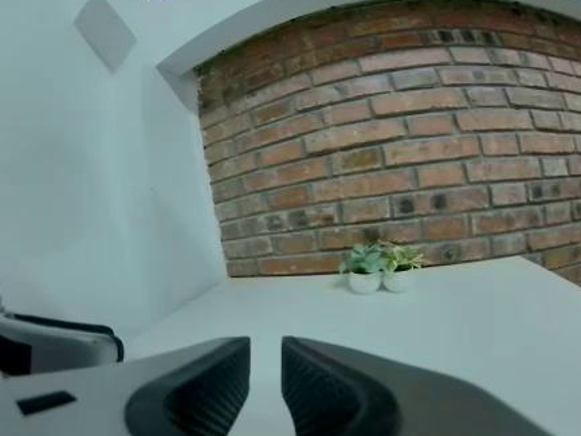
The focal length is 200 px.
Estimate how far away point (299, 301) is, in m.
0.388
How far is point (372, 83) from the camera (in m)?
0.376
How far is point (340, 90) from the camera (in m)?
0.409
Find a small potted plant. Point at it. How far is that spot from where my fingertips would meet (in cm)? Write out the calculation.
Where the fingertips would meet: pixel (251, 333), depth ≈ 10.7 cm
Small potted plant: pixel (362, 263), depth ≈ 34.6 cm
Ahead = object depth − fingertip depth = 34.6 − 10.7 = 23.9 cm
Right of the fingertips ≈ 18.7 cm
Down from the fingertips ≈ -0.6 cm
Straight-line distance = √(ahead² + right² + down²) = √(23.9² + 18.7² + (-0.6)²) = 30.4 cm
